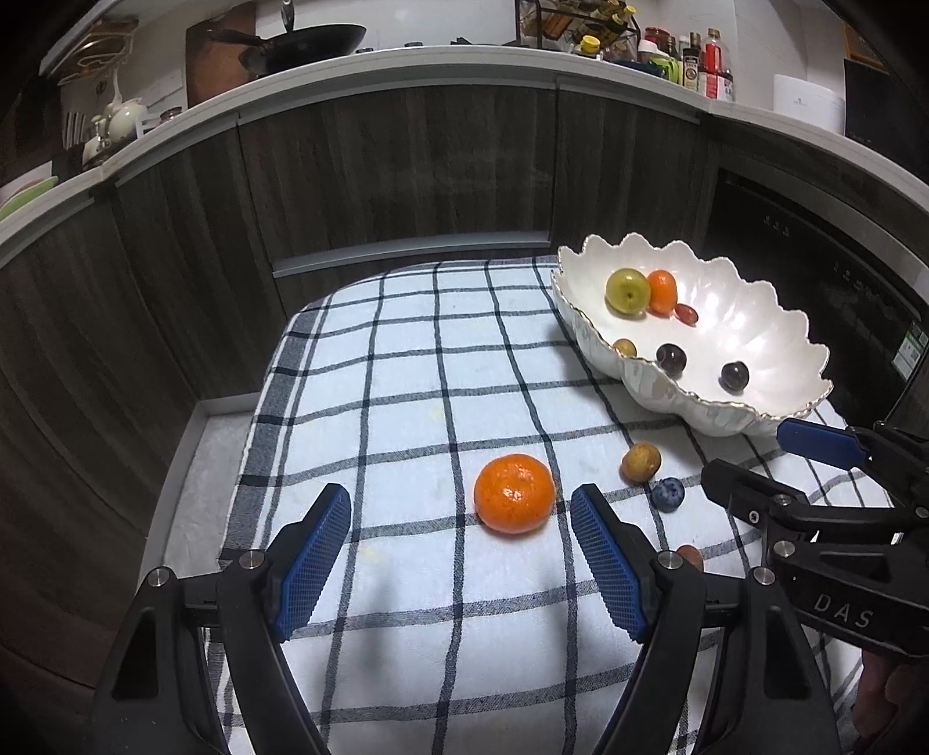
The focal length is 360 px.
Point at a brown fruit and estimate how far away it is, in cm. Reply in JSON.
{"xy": [640, 463], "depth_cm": 19.5}
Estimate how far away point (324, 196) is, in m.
0.554
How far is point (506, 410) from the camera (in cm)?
25.6
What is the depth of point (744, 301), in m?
0.299
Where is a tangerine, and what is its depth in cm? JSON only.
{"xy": [514, 493], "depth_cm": 17.3}
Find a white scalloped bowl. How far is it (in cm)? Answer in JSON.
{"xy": [749, 324], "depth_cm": 29.3}
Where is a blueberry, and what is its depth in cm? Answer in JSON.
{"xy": [668, 493], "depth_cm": 18.5}
